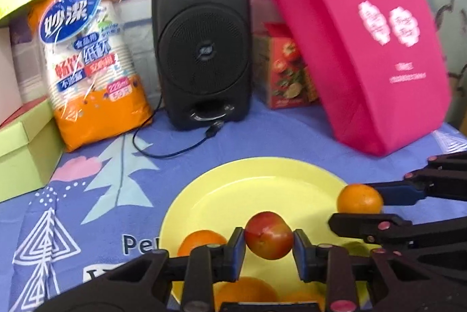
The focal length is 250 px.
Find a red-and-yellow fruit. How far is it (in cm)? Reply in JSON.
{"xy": [269, 236], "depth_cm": 13.5}
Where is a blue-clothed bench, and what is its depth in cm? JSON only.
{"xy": [92, 194], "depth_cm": 22.9}
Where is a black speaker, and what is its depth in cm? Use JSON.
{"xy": [201, 42], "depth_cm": 26.3}
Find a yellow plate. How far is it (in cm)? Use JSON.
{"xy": [206, 194], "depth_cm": 23.7}
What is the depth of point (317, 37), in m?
0.275
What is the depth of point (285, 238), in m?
0.137
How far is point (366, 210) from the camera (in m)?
0.157
